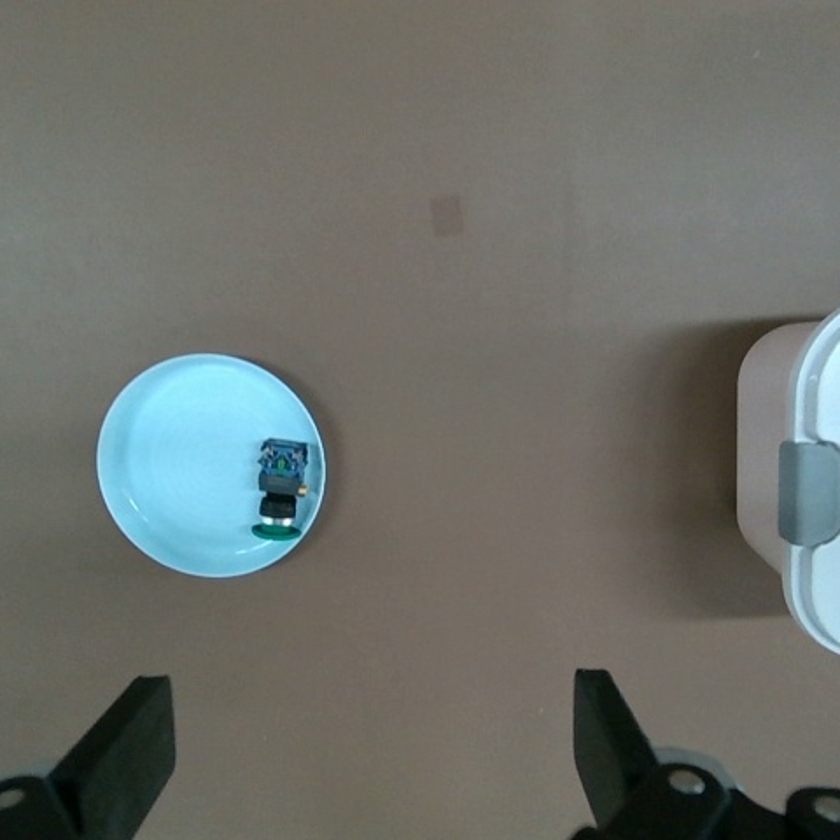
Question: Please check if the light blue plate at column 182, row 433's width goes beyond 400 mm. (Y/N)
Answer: N.

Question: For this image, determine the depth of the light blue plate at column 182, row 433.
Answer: Roughly 21.9 in.

